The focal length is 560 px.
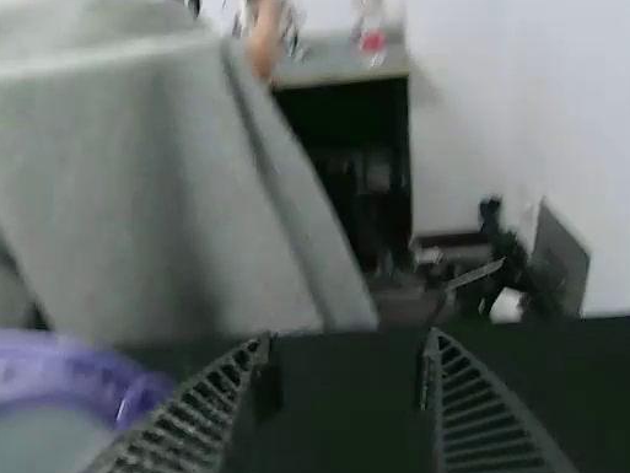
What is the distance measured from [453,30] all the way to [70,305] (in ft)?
4.319

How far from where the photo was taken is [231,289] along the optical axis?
2.136 ft

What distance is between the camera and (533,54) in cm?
136.2

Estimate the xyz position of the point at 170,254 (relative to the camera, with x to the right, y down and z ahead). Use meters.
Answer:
(-0.163, 0.021, 0.627)

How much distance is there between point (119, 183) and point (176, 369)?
21.4cm

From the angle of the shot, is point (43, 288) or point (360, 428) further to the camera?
point (43, 288)

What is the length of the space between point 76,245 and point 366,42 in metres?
1.196

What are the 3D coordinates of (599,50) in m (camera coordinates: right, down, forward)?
(0.536, -0.349, 1.050)

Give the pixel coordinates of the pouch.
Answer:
(11,381)

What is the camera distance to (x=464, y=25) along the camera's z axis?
5.026ft

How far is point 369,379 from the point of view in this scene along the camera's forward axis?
415 millimetres

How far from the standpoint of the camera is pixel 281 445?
37.7 cm

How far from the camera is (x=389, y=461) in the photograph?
356 mm

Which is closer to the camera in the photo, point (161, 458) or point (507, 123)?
point (161, 458)

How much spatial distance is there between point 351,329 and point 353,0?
1298mm

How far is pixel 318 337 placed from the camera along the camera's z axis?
1.517 ft

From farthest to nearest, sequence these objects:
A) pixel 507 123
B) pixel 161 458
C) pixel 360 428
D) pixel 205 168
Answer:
1. pixel 507 123
2. pixel 205 168
3. pixel 360 428
4. pixel 161 458

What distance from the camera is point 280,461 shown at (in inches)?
14.44
